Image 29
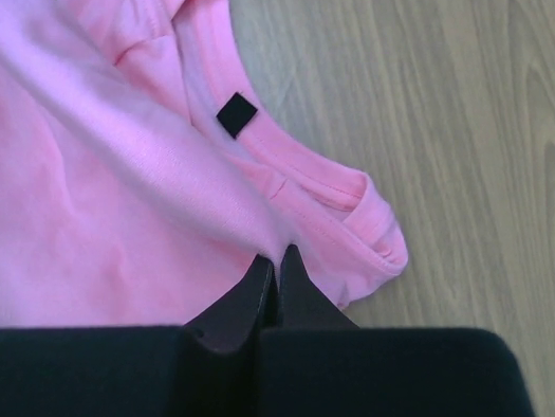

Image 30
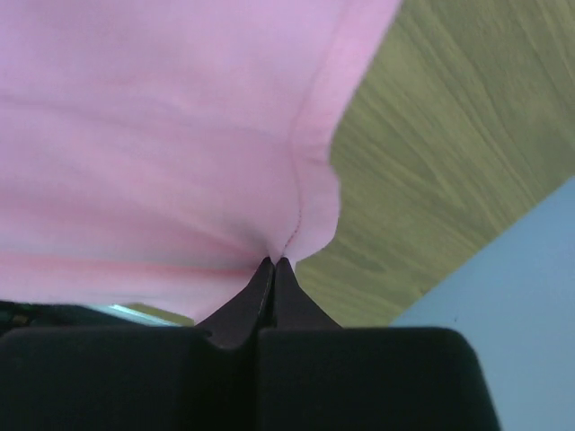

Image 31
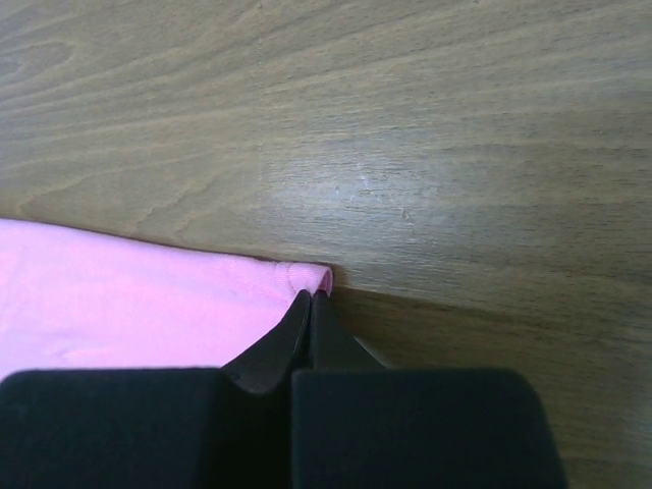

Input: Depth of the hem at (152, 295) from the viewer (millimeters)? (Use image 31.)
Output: It's about 215 mm away.
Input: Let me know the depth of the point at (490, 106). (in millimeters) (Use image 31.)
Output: About 117 mm from the camera.
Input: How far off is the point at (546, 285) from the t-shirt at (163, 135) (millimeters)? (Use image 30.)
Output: It comes to 293 mm.
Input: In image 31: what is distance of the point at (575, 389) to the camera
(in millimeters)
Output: I'd say 112 mm.
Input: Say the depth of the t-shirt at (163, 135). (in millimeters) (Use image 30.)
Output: The camera is 165 mm from the t-shirt at (163, 135).
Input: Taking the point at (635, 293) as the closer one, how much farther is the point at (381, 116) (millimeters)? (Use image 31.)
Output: That's about 32 mm.
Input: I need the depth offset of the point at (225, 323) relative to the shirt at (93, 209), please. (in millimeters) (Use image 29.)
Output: I'd say -132 mm.
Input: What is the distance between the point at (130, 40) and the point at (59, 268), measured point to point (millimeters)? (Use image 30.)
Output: It's about 120 mm.
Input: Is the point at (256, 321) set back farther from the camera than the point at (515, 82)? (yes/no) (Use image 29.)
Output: No
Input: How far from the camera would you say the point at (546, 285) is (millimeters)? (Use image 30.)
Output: The point at (546, 285) sits about 271 mm away.
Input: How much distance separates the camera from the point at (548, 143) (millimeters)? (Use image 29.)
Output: 231 mm.
